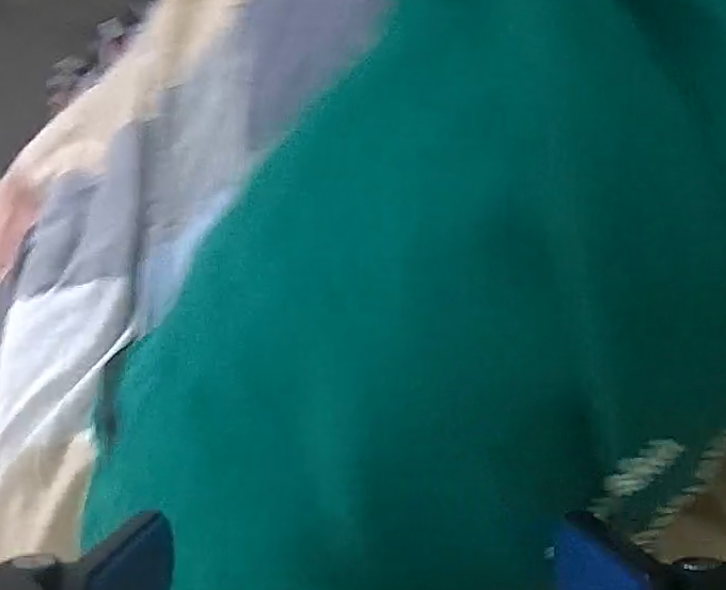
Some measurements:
please estimate depth for the spot at (166, 21)
71.1 cm.
Depth reading at the spot at (6, 82)?
127.8 cm.
In this picture, how far from the camera is the spot at (97, 282)?
66.6 cm.
What's the depth to the spot at (10, 427)?
59.8 cm.
Please estimate how far the spot at (621, 576) lies from the spot at (97, 282).
62.9 cm.
